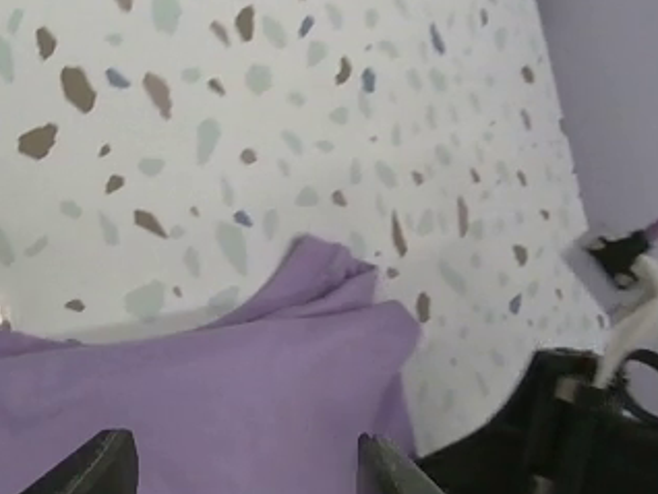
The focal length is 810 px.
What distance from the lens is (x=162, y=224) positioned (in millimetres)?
343

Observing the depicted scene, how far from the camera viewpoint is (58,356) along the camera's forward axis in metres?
0.29

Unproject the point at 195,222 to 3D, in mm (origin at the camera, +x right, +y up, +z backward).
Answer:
(-59, 11, -357)

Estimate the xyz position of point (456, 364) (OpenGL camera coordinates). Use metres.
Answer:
(0.077, -0.072, -0.492)

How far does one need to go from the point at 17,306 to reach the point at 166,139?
0.343 ft

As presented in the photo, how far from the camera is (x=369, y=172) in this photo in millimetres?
461

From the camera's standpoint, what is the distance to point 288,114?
418 mm

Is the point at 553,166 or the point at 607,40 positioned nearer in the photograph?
the point at 553,166

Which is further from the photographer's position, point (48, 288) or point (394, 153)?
point (394, 153)

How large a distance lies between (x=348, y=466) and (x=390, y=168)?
6.88 inches

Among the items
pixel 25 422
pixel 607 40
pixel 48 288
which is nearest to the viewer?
pixel 25 422

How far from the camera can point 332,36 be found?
0.46 metres

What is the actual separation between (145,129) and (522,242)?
0.32 m

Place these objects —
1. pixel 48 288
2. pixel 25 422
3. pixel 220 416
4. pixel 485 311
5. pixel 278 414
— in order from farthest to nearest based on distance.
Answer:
pixel 485 311
pixel 278 414
pixel 220 416
pixel 48 288
pixel 25 422

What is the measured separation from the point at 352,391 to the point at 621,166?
1.298ft

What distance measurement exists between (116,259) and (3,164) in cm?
5.7

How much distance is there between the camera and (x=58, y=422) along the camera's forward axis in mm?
284

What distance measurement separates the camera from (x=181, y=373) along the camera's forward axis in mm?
334

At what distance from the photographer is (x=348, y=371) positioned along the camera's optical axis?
40.0cm

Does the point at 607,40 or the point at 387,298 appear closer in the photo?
the point at 387,298

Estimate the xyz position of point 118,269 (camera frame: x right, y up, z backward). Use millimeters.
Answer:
(-85, -9, -322)

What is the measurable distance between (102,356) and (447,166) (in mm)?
289

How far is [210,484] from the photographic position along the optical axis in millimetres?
335
